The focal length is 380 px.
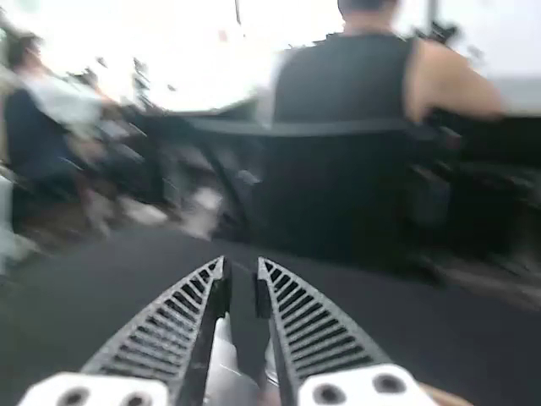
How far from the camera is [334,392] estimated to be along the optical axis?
75 mm

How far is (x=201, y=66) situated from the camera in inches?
104.46

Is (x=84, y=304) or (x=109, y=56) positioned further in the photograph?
(x=109, y=56)

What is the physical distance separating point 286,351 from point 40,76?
7.523ft

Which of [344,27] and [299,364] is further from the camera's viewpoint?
[344,27]

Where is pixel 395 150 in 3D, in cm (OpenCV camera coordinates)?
(25.4, -9.5, 75.3)

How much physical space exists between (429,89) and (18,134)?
6.340 feet

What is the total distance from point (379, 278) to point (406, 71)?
16.98 inches

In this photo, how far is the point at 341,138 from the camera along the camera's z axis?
752 mm

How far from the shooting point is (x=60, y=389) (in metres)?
0.071

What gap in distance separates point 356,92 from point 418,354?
0.518 metres

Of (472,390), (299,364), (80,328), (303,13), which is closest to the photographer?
(299,364)

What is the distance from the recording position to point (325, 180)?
0.796 meters

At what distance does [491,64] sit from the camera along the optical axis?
1620 mm

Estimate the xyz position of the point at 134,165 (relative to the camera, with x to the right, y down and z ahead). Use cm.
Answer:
(-82.2, -21.3, 241.3)

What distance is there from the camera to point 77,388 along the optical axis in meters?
0.073

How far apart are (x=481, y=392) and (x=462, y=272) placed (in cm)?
123.4

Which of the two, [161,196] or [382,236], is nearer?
[382,236]

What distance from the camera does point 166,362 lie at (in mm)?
86

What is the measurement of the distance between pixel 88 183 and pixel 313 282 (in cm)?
201.8

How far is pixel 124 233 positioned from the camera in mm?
733

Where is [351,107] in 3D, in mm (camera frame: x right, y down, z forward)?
(172, -184, 773)

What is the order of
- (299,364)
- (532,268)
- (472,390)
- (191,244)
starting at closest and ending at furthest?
(299,364)
(472,390)
(191,244)
(532,268)
